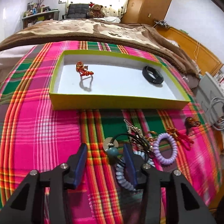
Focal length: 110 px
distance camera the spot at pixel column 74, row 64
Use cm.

21.4

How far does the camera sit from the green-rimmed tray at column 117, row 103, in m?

0.153

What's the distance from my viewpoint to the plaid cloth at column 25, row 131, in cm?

10.7

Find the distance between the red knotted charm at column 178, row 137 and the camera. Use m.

0.168

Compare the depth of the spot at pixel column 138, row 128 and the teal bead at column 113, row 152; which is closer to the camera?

teal bead at column 113, row 152

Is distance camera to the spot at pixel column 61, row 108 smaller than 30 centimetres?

yes

